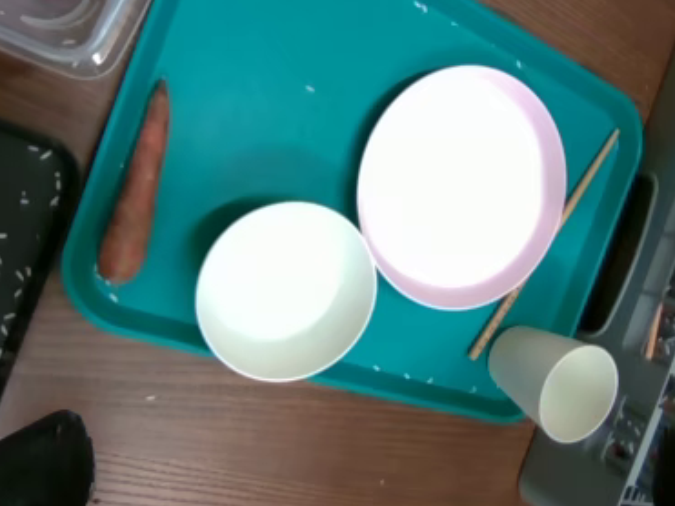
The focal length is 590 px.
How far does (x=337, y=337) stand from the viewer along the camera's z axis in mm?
414

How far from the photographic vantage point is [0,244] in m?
0.36

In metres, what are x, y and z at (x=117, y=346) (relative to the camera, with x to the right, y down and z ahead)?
(-0.145, 0.062, 0.403)

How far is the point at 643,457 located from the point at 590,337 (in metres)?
0.11

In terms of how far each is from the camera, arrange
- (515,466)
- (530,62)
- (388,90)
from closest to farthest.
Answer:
(388,90), (530,62), (515,466)

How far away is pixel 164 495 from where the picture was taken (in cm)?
43.6

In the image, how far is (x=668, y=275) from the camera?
0.47 m

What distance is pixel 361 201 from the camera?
420mm

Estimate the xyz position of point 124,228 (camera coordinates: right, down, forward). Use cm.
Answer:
(-12.7, -1.5, 36.3)

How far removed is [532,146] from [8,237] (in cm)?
37.8

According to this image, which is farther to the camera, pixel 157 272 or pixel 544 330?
pixel 544 330

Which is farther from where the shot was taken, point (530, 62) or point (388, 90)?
point (530, 62)

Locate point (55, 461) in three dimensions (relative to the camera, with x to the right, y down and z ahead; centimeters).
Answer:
(-4.1, 3.0, 8.9)

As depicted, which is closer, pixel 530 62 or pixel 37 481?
pixel 37 481

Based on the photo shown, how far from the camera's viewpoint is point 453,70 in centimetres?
42.1

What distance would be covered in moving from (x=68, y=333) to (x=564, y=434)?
0.36 metres

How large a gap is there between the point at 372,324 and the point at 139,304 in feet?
0.56

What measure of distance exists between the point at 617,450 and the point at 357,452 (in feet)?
0.70

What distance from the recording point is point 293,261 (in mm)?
429

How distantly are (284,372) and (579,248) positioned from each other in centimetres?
29.1

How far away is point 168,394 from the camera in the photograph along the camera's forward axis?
422 millimetres

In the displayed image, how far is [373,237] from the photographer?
0.44 meters

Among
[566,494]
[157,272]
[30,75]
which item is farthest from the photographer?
[566,494]
